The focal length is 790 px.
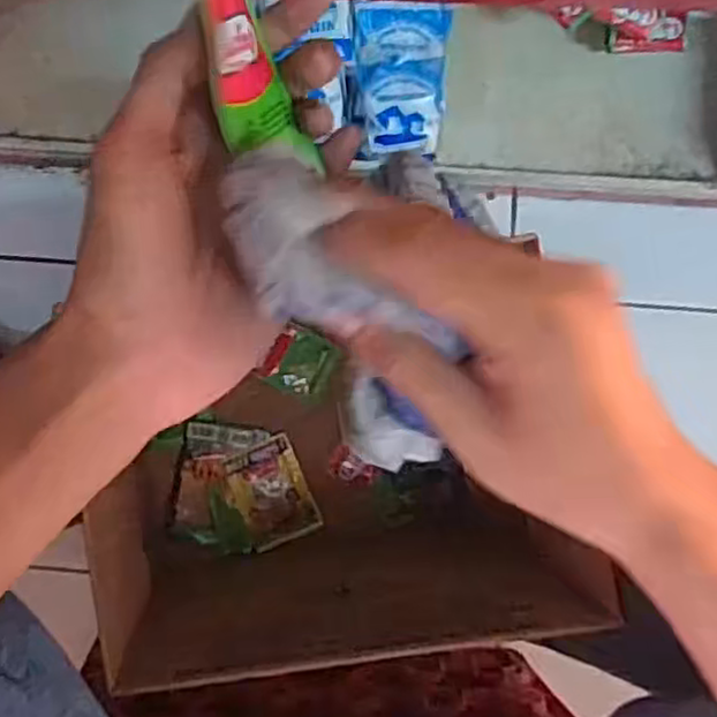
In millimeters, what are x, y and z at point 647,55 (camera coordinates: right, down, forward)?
(246, -269, 714)

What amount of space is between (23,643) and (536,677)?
507 mm

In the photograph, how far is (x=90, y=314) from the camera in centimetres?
23.2

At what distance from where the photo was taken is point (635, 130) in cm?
74.3

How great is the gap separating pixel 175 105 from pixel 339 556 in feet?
1.963

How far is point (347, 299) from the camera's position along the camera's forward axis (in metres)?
0.237

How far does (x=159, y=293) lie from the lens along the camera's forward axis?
0.779 ft

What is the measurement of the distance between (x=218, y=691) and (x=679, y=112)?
632mm

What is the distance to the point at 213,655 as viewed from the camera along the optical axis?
736 millimetres

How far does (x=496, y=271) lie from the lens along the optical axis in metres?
0.240

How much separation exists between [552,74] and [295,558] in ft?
1.657

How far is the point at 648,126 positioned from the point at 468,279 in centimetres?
58.2

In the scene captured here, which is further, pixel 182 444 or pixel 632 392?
pixel 182 444

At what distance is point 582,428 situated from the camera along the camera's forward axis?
257 mm

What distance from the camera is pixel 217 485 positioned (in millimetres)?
763

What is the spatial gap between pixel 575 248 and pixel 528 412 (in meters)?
0.783

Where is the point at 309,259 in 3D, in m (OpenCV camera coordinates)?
(-0.015, -0.029, 0.225)

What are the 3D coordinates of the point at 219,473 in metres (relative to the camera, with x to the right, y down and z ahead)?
(-0.138, 0.107, 0.764)

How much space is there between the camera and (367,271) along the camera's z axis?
235mm
